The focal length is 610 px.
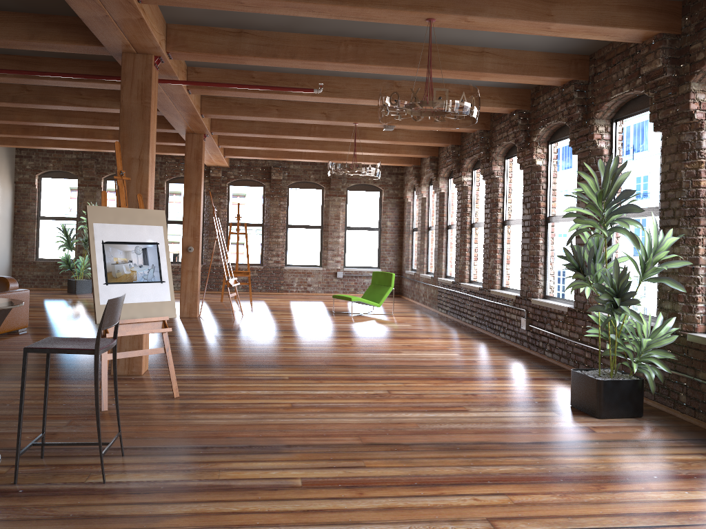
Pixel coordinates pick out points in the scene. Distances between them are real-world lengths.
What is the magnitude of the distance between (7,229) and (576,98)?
12.9 metres

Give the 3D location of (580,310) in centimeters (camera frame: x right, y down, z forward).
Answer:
(245, 81, 658)

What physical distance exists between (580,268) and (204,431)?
125 inches

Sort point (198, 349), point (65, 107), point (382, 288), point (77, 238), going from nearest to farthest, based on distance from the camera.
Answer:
point (198, 349) → point (65, 107) → point (382, 288) → point (77, 238)

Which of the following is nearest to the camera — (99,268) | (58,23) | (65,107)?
(99,268)

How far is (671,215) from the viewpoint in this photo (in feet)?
16.8

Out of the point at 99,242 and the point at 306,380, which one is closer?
the point at 99,242

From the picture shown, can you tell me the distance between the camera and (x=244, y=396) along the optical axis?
203 inches

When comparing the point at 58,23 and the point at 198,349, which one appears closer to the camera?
the point at 58,23

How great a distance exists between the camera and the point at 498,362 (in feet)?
23.1

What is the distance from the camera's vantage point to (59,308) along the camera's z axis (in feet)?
35.9

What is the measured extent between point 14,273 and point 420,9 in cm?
1311

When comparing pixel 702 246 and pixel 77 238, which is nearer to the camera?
pixel 702 246

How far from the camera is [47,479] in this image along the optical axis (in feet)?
10.8

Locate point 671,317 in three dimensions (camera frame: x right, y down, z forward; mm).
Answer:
(2520, 645, 4828)

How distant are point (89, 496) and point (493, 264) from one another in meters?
7.16

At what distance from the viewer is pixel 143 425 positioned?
4293 millimetres

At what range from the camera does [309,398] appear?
5167mm

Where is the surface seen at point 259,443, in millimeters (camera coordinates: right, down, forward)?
(-608, 1352, 3974)

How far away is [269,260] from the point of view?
15.1m

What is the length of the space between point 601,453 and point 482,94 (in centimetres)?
502

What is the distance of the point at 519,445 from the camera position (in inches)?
162

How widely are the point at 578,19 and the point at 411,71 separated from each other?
188 cm
